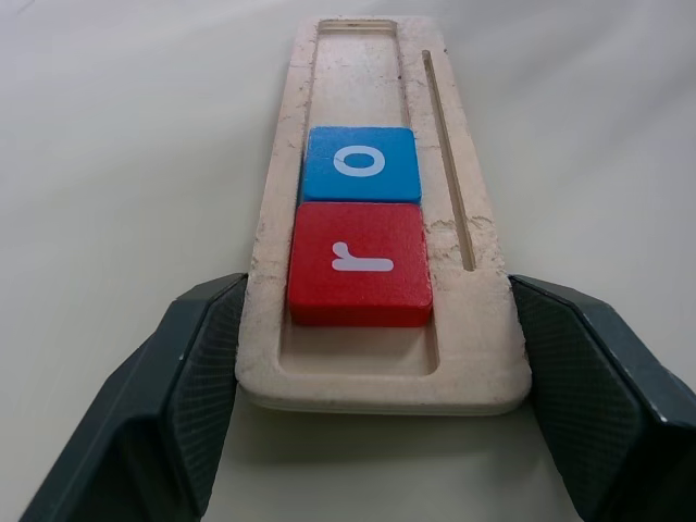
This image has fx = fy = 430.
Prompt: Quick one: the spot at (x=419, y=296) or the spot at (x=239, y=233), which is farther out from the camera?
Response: The spot at (x=239, y=233)

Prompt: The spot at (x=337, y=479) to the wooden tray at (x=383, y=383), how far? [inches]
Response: Approx. 0.8 inches

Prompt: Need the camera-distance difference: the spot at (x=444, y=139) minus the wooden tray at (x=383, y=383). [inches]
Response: Approx. 2.0 inches

